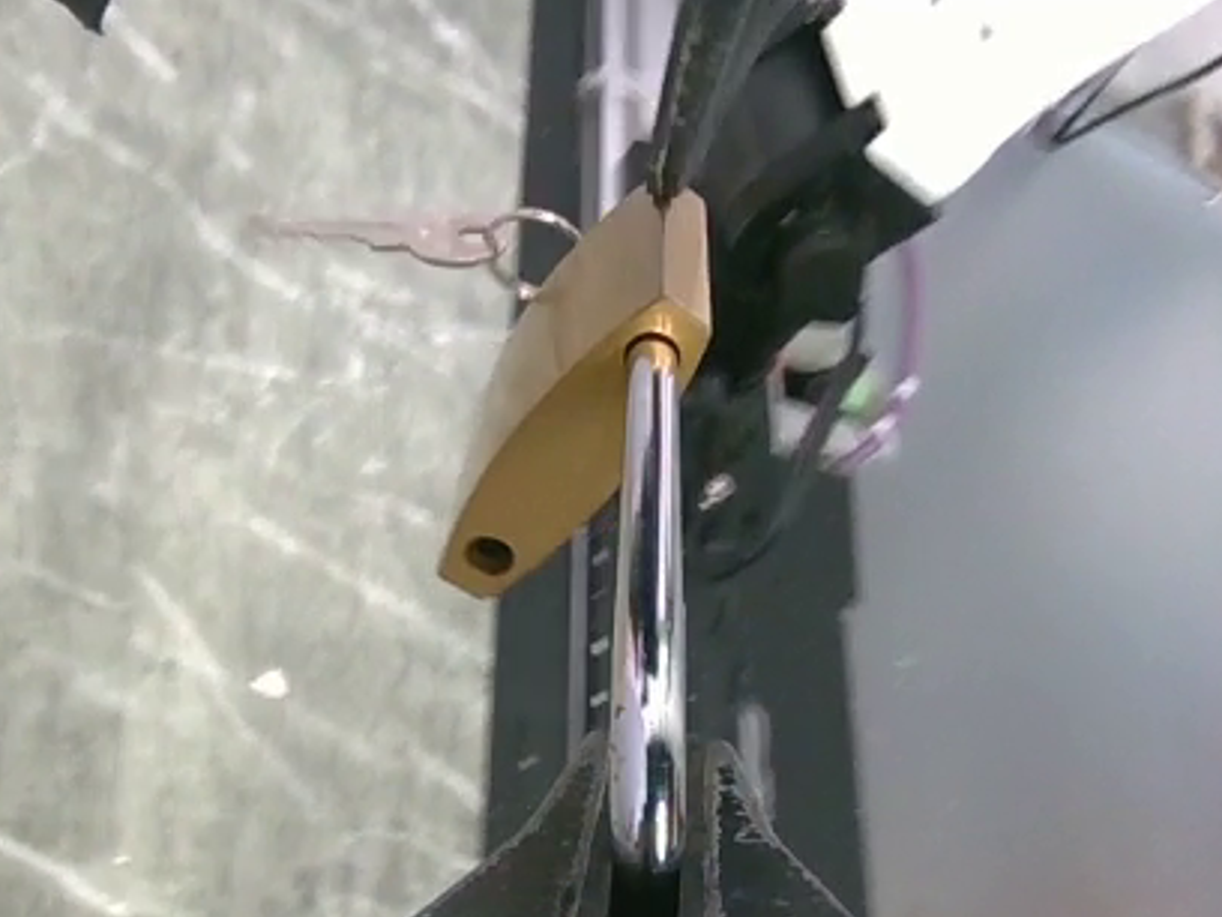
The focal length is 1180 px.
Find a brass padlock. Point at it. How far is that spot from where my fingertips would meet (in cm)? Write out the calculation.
Where the fingertips would meet: at (671, 764), depth ≈ 14.9 cm
Brass padlock: at (633, 286), depth ≈ 15.5 cm
Ahead = object depth − fingertip depth = 15.5 − 14.9 = 0.6 cm
Right of the fingertips ≈ -0.5 cm
Down from the fingertips ≈ -6.2 cm
Straight-line distance = √(ahead² + right² + down²) = √(0.6² + (-0.5)² + (-6.2)²) = 6.2 cm
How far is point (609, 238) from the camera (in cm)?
17.1
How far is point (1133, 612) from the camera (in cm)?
60.4
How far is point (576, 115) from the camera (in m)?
0.55
